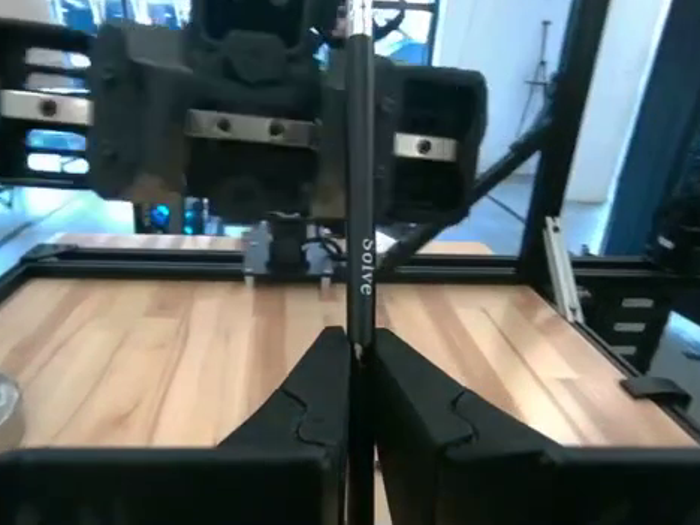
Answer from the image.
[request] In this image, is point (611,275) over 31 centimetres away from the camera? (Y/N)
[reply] Y
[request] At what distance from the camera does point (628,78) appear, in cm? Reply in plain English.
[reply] Point (628,78) is at a depth of 346.2 centimetres.
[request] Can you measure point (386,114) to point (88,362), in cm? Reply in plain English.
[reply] The real-world distance between point (386,114) and point (88,362) is approximately 44.4 centimetres.
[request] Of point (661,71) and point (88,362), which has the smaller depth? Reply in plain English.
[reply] Checking point (661,71) against point (88,362), the one with less depth is point (88,362).
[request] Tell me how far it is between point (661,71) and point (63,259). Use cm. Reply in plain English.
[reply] Point (63,259) lies at a distance from point (661,71) of about 292.0 centimetres.
